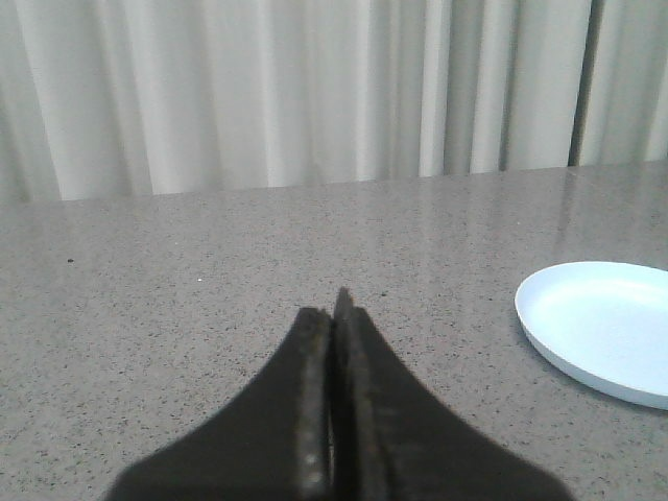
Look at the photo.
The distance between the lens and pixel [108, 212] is 71.9 cm.
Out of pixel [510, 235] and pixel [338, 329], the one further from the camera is pixel [510, 235].
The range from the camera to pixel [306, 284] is 51.0 cm.
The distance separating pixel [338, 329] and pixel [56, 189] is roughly 78.0 cm.
